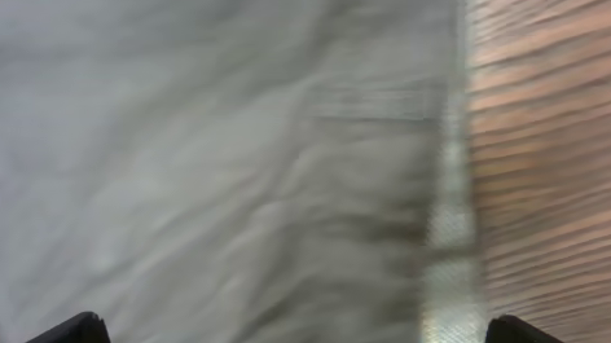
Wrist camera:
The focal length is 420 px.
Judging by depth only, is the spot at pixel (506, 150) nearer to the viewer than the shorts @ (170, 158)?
yep

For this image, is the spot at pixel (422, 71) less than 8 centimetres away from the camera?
nope

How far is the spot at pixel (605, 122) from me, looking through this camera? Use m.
0.164 metres

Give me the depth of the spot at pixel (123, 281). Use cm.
25.0 centimetres

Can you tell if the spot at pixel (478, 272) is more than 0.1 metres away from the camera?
yep

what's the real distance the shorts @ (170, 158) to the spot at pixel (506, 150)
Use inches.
6.5 inches

